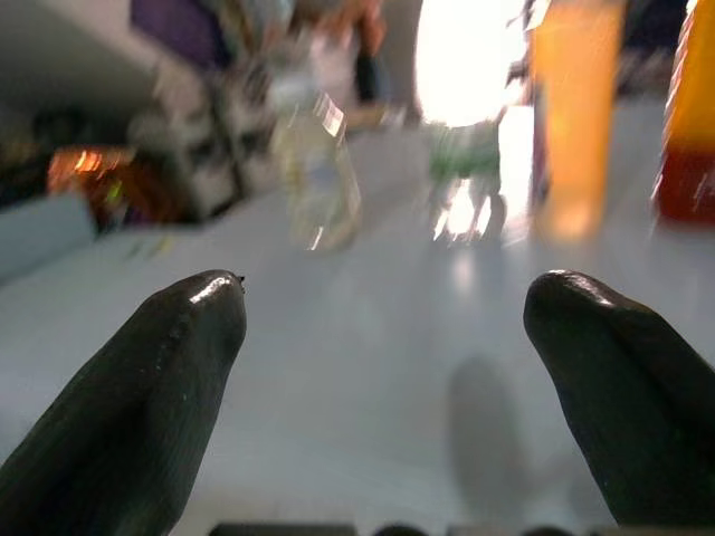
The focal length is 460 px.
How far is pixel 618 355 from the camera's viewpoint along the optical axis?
2.76 inches

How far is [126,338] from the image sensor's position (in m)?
0.069

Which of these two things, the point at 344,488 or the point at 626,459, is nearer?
the point at 626,459

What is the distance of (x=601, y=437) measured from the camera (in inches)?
3.02

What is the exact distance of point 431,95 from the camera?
0.315 metres

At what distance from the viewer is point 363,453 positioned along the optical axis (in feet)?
0.632

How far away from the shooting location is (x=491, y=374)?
219 millimetres

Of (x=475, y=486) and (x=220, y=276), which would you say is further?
(x=475, y=486)

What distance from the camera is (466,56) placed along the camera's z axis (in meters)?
0.302

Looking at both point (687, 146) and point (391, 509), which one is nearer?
point (391, 509)

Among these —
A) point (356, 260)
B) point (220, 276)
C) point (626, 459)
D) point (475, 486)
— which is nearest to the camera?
point (626, 459)

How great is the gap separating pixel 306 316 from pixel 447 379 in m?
0.110

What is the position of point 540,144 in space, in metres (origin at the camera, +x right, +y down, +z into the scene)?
(0.126, -0.084, 0.316)

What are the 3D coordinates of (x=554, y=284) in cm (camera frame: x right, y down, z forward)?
(4.0, 0.4, 9.3)

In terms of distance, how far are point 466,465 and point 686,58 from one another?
295mm

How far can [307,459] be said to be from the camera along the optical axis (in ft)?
0.645

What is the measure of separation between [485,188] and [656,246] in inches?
4.61

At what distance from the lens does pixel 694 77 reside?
29.3cm

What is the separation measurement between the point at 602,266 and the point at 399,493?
0.201m

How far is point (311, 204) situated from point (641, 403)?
1.038ft

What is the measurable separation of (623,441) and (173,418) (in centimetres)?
6.8

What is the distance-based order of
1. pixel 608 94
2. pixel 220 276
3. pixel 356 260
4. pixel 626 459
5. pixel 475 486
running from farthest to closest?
1. pixel 356 260
2. pixel 608 94
3. pixel 475 486
4. pixel 220 276
5. pixel 626 459

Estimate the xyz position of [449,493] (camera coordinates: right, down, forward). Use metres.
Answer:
(0.034, 0.085, 0.170)
